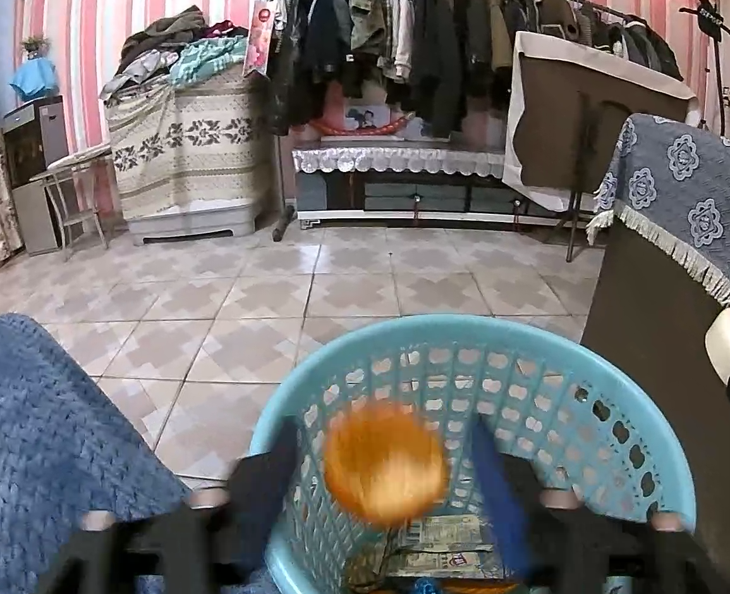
Question: Checking: how far is the spot at pixel 387,155 from my camera right now? Report lengths in feet. Tell me briefly.
Answer: Estimated at 5.8 feet.

Question: Camera-to-spot at pixel 518,85 range? Report lengths in feet. Tell me briefly.
Answer: The spot at pixel 518,85 sits about 4.4 feet away.

Question: In this photo, does the spot at pixel 602,166 lie less than 2.9 feet from the point the shot was taken from?
Answer: no

